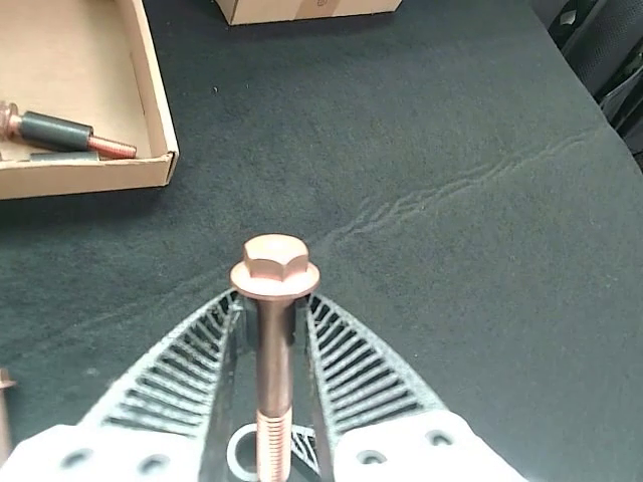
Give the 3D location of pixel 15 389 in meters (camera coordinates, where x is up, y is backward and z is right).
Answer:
(-0.071, -0.210, -0.136)

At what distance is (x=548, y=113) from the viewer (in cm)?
47.3

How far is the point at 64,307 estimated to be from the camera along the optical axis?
230 mm

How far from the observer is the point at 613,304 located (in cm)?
40.6

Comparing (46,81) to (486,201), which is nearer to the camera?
(46,81)

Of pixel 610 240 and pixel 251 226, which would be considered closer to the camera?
pixel 251 226

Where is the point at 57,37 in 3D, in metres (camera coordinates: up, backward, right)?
(0.120, -0.278, -0.154)

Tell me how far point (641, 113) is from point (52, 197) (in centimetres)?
90.6

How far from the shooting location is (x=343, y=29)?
399mm

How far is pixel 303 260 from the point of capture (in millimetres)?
126

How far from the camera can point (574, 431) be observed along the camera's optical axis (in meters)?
0.34

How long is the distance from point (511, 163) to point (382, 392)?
0.38m

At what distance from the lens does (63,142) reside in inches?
10.04

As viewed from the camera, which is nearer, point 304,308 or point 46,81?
point 304,308

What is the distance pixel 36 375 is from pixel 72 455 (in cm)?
17.4

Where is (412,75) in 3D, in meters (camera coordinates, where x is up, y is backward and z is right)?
(0.143, -0.412, 0.091)

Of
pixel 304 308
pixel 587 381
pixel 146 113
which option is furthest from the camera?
pixel 587 381

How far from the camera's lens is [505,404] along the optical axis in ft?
1.05

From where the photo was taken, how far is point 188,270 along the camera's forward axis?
0.26 meters

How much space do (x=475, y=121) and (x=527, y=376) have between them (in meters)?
0.23

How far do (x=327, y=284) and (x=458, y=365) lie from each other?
110mm

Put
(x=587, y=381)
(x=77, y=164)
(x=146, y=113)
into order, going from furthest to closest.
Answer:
(x=587, y=381) > (x=146, y=113) > (x=77, y=164)
